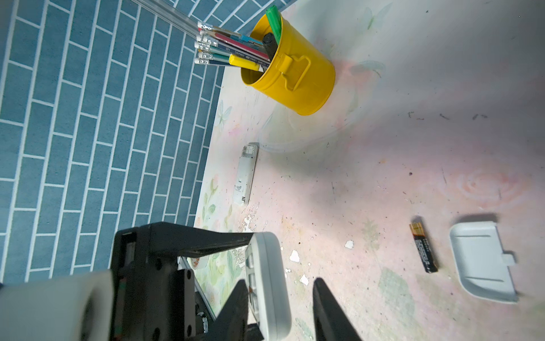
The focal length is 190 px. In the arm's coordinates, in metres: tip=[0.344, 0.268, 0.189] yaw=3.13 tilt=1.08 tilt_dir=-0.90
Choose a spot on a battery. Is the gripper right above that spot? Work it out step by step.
Battery: pixel (424, 248)
Going straight down, the gripper lands at: (401, 262)
Error right in the picture ≈ 0.025 m
Error up in the picture ≈ 0.014 m
Picture right, in the arm's axes = (cos(yaw), sin(yaw)) = (cos(3.13), sin(3.13)) = (-1.000, 0.012)
Picture up, in the arm's axes = (-sin(yaw), cos(yaw)) = (-0.012, -1.000)
Move = error right · picture right + error up · picture up = 0.025 · (-1.000, 0.012) + 0.014 · (-0.012, -1.000) = (-0.025, -0.014) m
Goal = tip + move = (0.344, 0.268) + (-0.025, -0.014) = (0.319, 0.254) m
Distance to move = √((-0.025)² + (-0.014)²) = 0.029 m
Lined up (within 0.02 m)? 0.029 ≥ 0.02, so no
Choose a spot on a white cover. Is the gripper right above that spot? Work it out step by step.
White cover: pixel (483, 263)
Going straight down, the gripper lands at: (401, 262)
Error right in the picture ≈ 0.063 m
Error up in the picture ≈ 0.004 m
Picture right, in the arm's axes = (cos(yaw), sin(yaw)) = (cos(3.13), sin(3.13)) = (-1.000, 0.012)
Picture up, in the arm's axes = (-sin(yaw), cos(yaw)) = (-0.012, -1.000)
Move = error right · picture right + error up · picture up = 0.063 · (-1.000, 0.012) + 0.004 · (-0.012, -1.000) = (-0.063, -0.003) m
Goal = tip + move = (0.344, 0.268) + (-0.063, -0.003) = (0.281, 0.265) m
Distance to move = √((-0.063)² + (-0.003)²) = 0.063 m
Lined up (within 0.02 m)? 0.063 ≥ 0.02, so no
